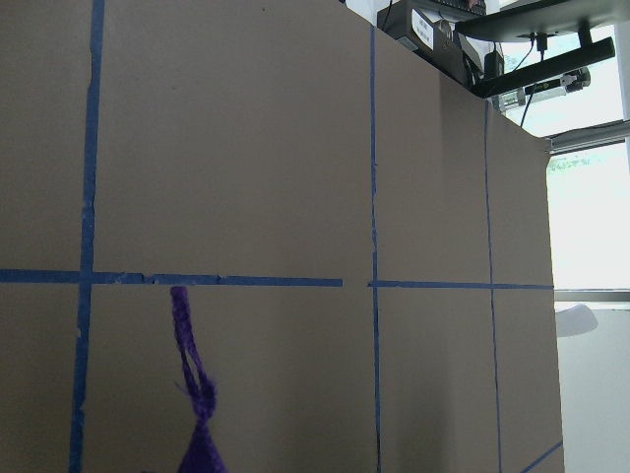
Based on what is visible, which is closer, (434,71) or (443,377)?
(443,377)

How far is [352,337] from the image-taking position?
0.610 m

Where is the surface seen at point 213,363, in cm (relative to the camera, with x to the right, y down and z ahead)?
(-10.1, 12.2, 45.2)

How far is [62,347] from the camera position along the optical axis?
35.5 cm

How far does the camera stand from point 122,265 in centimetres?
39.5

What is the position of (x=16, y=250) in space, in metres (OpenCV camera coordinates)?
(-0.222, 0.009, 0.338)

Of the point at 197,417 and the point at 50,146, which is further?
the point at 197,417

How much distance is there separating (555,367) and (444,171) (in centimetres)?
69.8

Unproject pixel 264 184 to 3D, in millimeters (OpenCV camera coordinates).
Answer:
(-58, -62, 520)

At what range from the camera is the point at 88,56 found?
388 mm

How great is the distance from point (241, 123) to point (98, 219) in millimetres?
191

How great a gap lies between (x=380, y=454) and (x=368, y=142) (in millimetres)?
441

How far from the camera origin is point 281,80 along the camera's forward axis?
553mm

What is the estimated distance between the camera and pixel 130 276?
39.9 cm

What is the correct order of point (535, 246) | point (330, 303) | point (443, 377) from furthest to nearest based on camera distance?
point (535, 246) > point (443, 377) > point (330, 303)

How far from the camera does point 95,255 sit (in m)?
0.379

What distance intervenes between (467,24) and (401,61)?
185 millimetres

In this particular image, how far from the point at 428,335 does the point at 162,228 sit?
49.0 cm

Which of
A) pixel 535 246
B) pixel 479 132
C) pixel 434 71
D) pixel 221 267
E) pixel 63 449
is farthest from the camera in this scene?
pixel 535 246

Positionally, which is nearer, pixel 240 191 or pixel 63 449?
pixel 63 449

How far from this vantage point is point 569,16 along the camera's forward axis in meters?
0.836

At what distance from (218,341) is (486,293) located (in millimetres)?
644

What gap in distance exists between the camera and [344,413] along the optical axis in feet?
1.915
